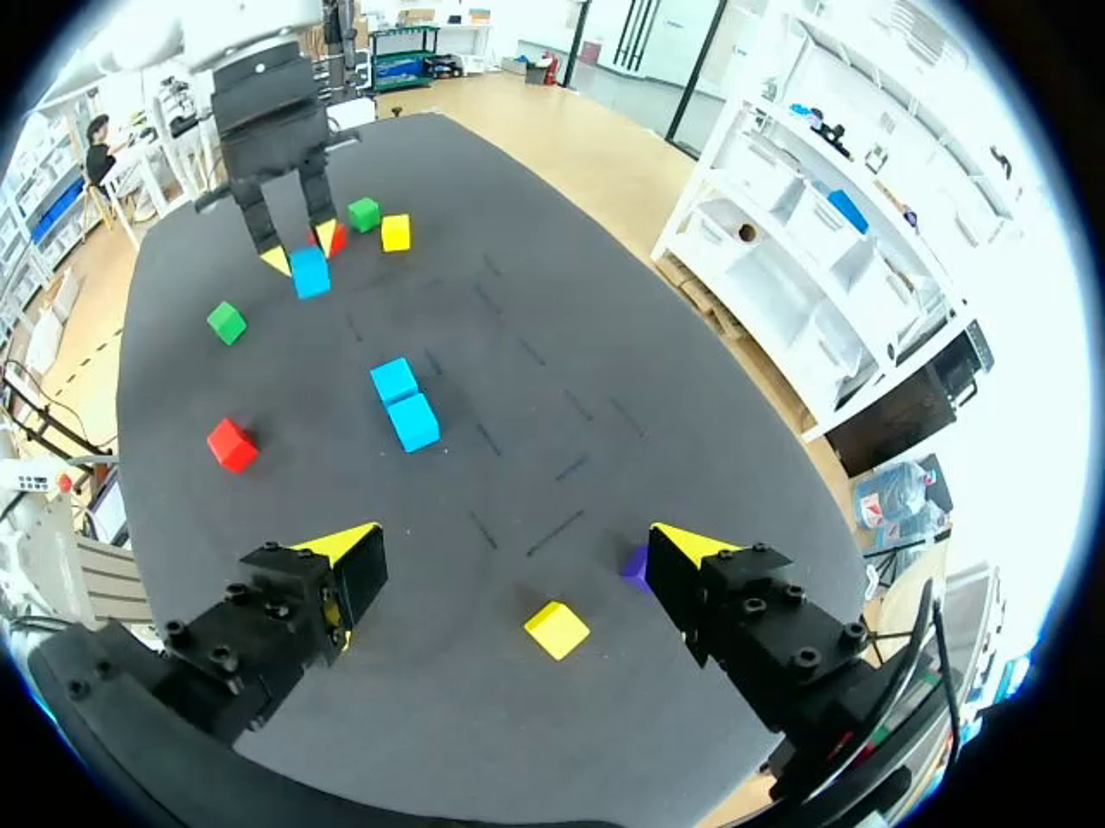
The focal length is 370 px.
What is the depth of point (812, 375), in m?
1.178
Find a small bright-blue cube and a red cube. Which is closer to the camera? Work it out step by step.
Small bright-blue cube: pixel (411, 414), depth: about 25.9 cm
Red cube: pixel (232, 447), depth: about 21.7 cm
Compare the depths: 21.7 < 25.9
Answer: red cube
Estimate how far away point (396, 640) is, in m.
0.208
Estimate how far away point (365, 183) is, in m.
0.431
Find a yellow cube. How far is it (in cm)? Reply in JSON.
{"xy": [555, 628], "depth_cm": 20.5}
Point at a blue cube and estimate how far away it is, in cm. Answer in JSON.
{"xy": [308, 263], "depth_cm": 24.7}
